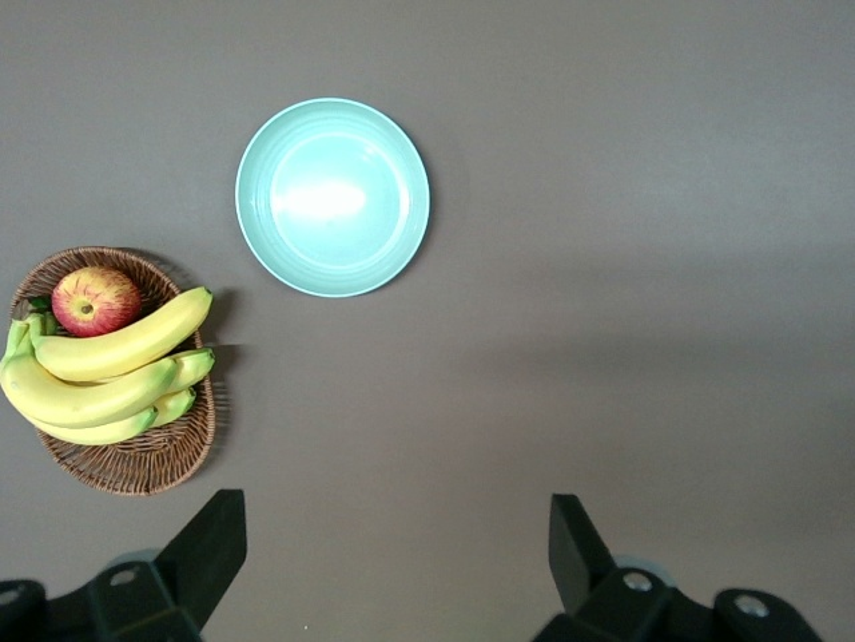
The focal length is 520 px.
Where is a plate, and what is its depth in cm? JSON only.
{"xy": [330, 187], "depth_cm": 54.2}
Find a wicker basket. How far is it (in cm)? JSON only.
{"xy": [152, 462], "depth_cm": 59.7}
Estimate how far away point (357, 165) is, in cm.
53.8
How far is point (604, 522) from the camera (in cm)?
61.6
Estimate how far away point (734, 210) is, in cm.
55.0
